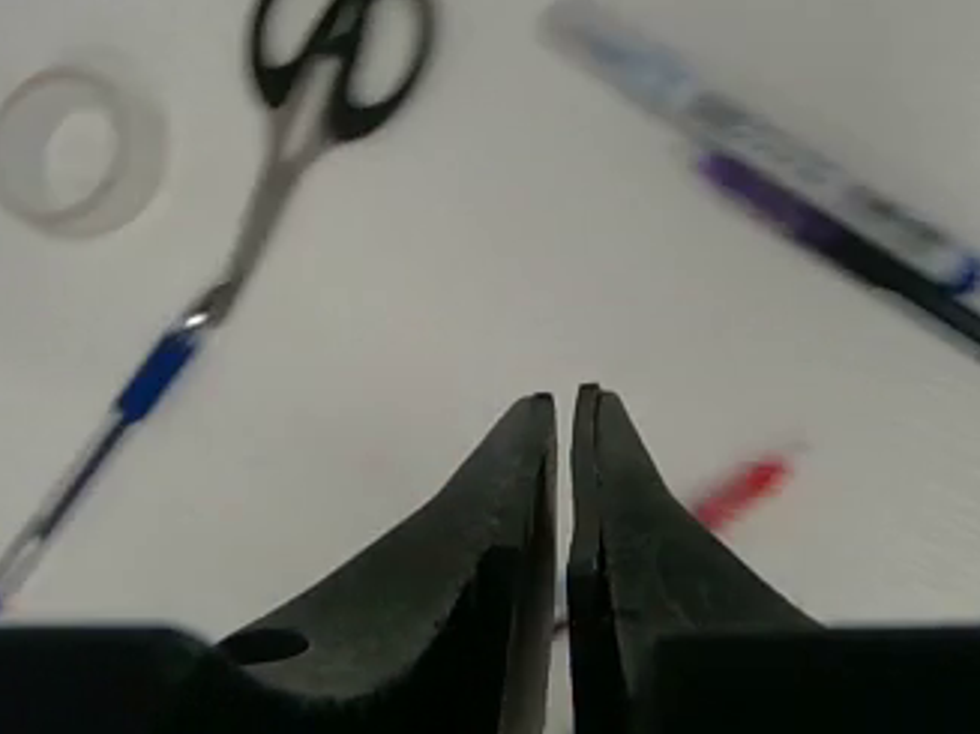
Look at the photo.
Compute the distance between the fingertips and the dark purple pen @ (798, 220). (Unit: millimetres) No need to be exact. Answer in JSON. -> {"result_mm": 165}
